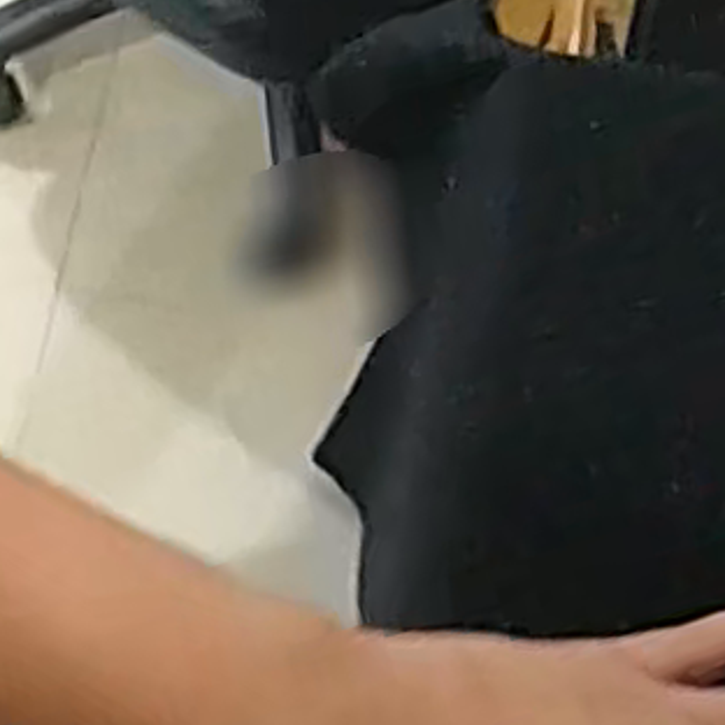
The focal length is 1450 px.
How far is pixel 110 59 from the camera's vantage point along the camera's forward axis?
1.39m

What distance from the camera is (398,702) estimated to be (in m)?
0.31

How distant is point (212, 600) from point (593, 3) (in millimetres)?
386

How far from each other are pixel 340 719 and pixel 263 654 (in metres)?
0.02

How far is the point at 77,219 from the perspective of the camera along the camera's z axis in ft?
4.58

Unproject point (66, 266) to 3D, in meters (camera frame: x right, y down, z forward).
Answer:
(-0.286, -0.093, 1.390)

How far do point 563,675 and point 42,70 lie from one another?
1.19m

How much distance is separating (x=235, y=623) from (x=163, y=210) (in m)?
1.08

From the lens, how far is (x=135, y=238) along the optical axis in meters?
1.37

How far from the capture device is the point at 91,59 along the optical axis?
4.578 feet

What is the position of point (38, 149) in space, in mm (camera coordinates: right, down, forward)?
(-322, -211, 1427)

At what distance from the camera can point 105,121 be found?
1398 mm

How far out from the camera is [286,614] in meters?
0.31

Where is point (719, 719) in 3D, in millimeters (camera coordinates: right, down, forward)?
(81, 81, 339)

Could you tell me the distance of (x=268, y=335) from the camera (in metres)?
1.29

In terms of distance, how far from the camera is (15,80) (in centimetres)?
141.5
